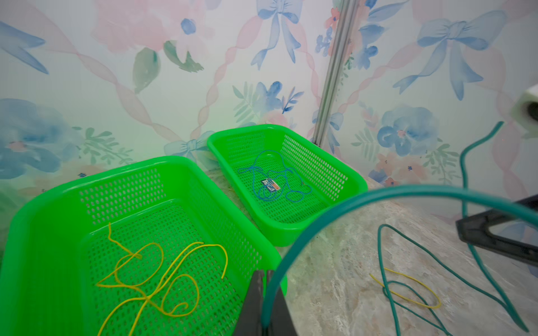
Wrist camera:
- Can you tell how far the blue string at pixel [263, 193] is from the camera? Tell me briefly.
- Close to 0.491 m.
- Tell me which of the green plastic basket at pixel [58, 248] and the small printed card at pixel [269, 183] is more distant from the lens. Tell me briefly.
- Farther: the small printed card
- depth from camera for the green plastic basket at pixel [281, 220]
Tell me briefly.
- 0.423 m or so.
